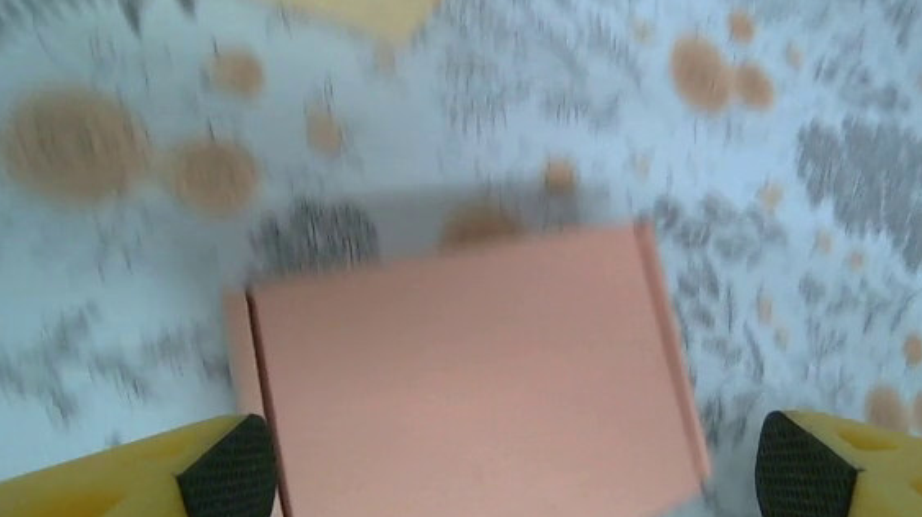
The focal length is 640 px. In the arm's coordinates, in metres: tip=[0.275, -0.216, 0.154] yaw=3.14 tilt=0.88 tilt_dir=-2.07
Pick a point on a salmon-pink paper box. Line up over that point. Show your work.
Salmon-pink paper box: at (482, 414)
Going straight down, the gripper lands at: (335, 425)
Gap right in the picture ≈ 0.046 m
Gap up in the picture ≈ 0.002 m
Picture right, in the arm's axes = (cos(yaw), sin(yaw)) = (cos(3.14), sin(3.14)) = (-1.000, 0.002)
Picture up, in the arm's axes = (-sin(yaw), cos(yaw)) = (-0.002, -1.000)
Move = gap right × picture right + gap up × picture up = 0.046 × (-1.000, 0.002) + 0.002 × (-0.002, -1.000) = (-0.046, -0.002) m
Target = tip + move = (0.275, -0.216) + (-0.046, -0.002) = (0.229, -0.218) m
Distance to move = √((-0.046)² + (-0.002)²) = 0.046 m
Lined up before moving (within 0.02 m)? 0.046 ≥ 0.02, so no
